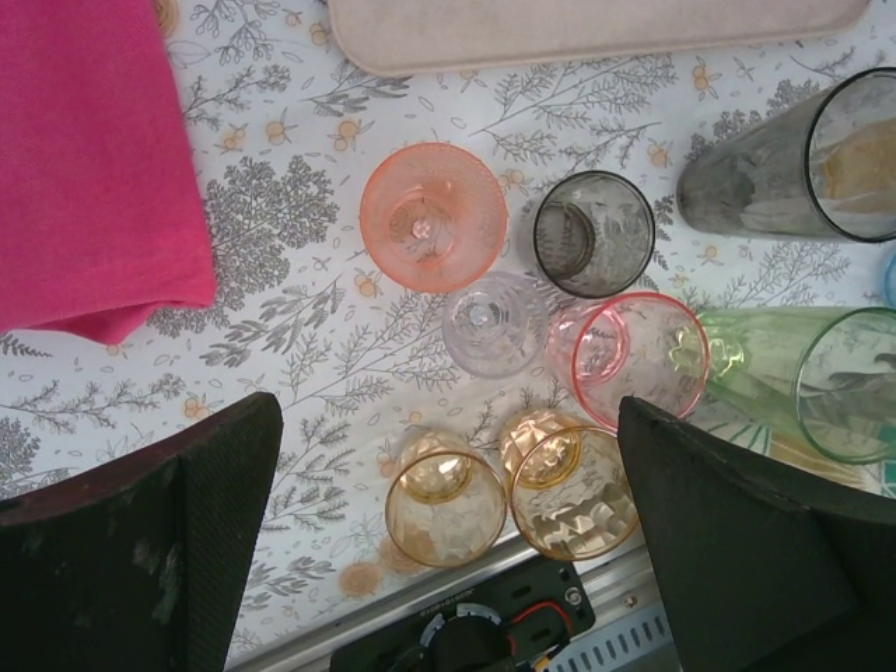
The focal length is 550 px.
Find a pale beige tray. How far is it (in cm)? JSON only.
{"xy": [389, 35], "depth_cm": 35.9}
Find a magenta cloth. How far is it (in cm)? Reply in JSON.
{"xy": [104, 231], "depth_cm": 32.6}
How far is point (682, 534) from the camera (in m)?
0.107
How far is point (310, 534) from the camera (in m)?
0.399
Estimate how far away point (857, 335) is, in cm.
28.4
